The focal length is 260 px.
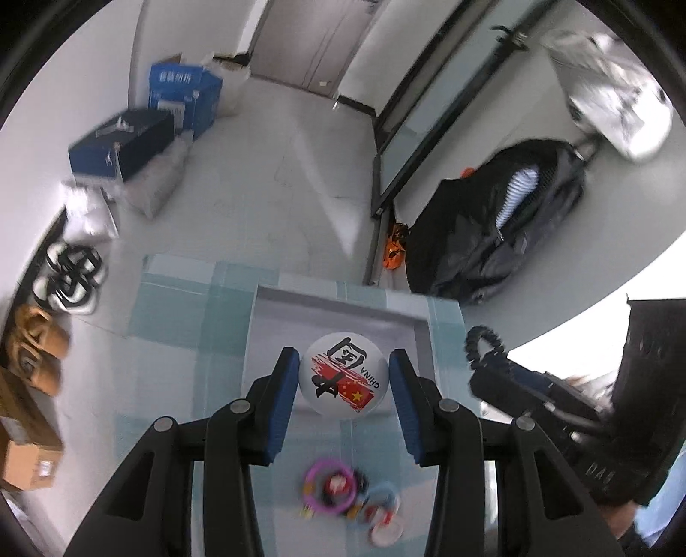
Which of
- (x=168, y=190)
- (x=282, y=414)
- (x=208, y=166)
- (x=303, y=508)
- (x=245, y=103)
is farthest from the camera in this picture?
(x=245, y=103)

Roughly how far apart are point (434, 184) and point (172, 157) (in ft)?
3.05

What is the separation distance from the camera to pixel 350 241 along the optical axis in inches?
39.57

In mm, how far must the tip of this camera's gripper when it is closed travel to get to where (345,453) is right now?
159

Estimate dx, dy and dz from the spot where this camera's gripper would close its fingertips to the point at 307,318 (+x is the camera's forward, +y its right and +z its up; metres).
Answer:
(0.130, -0.035, 0.008)

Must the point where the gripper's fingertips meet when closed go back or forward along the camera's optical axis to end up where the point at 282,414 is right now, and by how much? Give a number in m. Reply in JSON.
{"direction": "back", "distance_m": 0.047}

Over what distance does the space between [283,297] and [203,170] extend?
954 mm

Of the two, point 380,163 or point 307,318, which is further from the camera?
point 380,163

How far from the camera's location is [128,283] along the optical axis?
1.849 feet

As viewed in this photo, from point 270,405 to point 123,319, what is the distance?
0.71 meters

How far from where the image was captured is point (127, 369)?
0.569 ft

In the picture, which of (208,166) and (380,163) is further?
(380,163)

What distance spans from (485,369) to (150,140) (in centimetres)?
98.5

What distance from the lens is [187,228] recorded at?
73.1cm

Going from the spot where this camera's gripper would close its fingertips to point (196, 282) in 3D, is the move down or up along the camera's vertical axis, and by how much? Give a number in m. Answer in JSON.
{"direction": "up", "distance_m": 0.045}

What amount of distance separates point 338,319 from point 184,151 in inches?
37.18

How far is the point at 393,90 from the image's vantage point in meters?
1.62

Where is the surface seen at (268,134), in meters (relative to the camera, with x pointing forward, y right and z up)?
(1.170, -0.388, 0.829)

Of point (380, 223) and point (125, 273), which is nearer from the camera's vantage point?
point (125, 273)

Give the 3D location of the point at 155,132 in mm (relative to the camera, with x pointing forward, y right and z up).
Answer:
(583, -613, 526)

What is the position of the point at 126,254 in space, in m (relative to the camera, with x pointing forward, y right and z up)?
(0.590, -0.649, 0.114)

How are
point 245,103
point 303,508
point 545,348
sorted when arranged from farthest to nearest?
point 245,103 > point 545,348 > point 303,508

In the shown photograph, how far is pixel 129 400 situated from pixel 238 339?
5.01 inches

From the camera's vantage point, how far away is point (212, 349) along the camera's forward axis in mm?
223

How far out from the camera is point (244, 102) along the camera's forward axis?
4.164 feet

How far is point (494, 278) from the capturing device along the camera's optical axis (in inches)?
18.50

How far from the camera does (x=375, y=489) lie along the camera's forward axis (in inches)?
7.77
